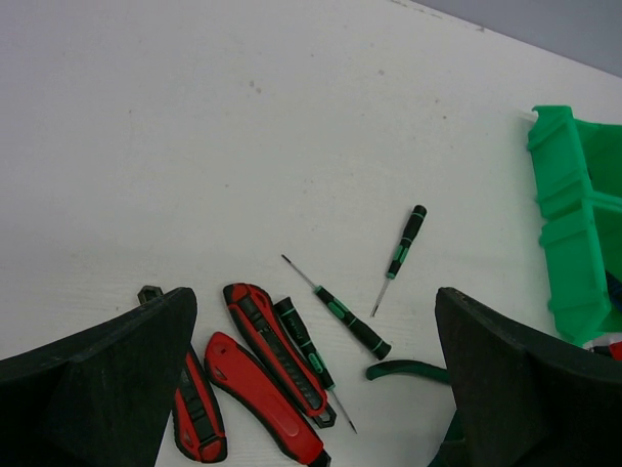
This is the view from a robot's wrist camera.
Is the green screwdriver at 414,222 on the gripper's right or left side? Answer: right
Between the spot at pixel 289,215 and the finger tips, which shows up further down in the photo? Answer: the finger tips
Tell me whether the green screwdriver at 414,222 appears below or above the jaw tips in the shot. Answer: above
